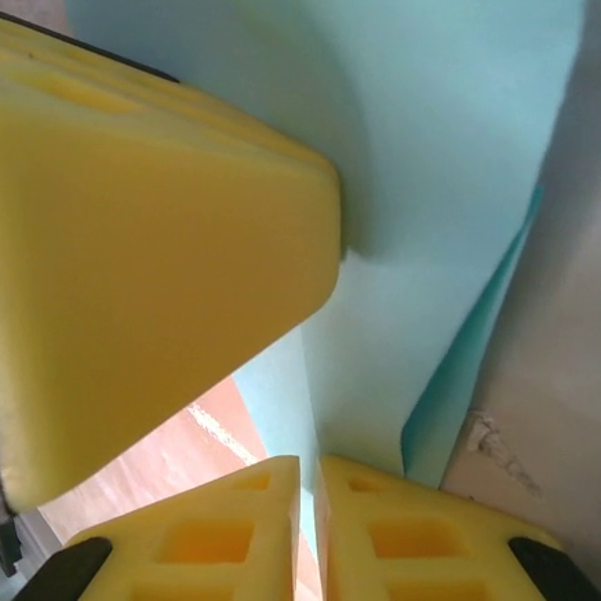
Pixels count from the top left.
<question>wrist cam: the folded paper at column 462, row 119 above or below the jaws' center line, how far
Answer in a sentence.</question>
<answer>Viewed through the wrist-mounted camera, the folded paper at column 462, row 119 is displaced vertically from the gripper's boresight by 6.2 centimetres up.</answer>
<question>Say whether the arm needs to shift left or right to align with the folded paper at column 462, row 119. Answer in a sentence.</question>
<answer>Measured against the claw, the folded paper at column 462, row 119 lies right.</answer>
